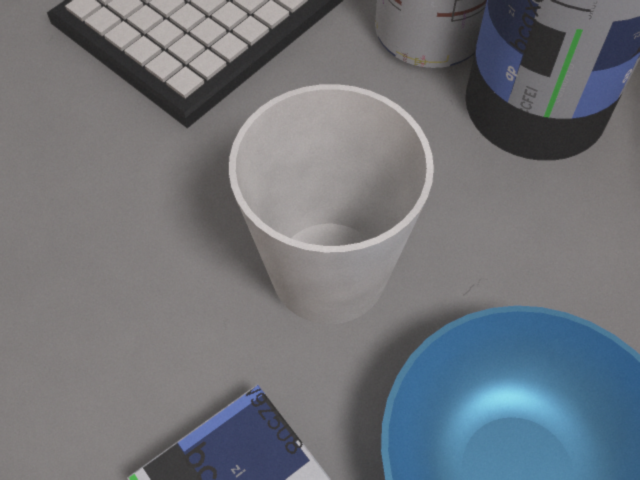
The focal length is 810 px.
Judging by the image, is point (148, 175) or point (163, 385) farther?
point (148, 175)

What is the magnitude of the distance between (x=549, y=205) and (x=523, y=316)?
104mm

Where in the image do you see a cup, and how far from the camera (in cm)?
[330,195], 43.5 cm

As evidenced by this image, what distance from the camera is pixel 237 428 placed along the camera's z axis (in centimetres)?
37.6

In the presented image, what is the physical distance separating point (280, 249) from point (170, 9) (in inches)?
9.60

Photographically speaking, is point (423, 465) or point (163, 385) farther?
point (163, 385)

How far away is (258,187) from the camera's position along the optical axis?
15.47 inches

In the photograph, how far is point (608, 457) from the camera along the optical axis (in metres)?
0.384

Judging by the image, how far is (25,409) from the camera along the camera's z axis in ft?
1.331

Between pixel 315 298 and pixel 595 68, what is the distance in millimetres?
184

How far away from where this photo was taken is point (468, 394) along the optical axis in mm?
400

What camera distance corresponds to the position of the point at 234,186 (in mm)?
349

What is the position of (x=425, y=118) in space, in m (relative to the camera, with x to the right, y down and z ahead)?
(0.065, -0.074, 0.497)

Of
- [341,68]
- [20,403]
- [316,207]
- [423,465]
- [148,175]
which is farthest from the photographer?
[341,68]

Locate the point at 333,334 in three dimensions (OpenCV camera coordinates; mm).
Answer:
(7, 50, 426)

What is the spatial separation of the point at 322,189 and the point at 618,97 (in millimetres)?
175

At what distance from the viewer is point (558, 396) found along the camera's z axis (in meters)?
0.399

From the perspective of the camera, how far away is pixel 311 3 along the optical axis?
0.526 m
